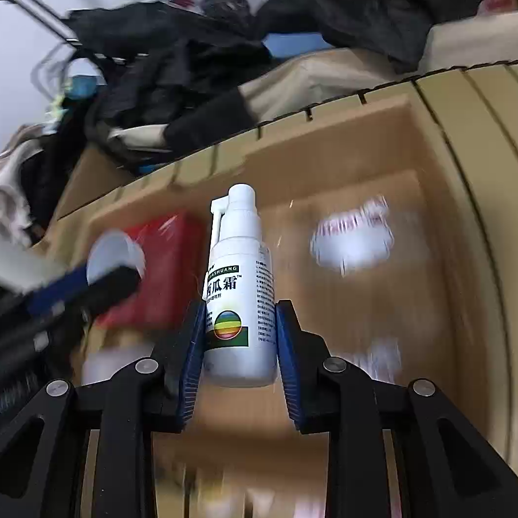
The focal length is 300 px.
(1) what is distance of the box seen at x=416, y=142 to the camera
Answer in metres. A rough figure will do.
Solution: The box seen at x=416, y=142 sits about 0.16 m away.
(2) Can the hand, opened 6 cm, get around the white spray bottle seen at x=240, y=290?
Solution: yes
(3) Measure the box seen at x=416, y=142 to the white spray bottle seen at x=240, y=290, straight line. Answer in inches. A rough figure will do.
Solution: Roughly 6 in in a straight line.
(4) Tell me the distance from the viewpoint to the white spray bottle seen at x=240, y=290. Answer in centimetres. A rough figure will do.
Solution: The white spray bottle seen at x=240, y=290 sits about 10 cm away.
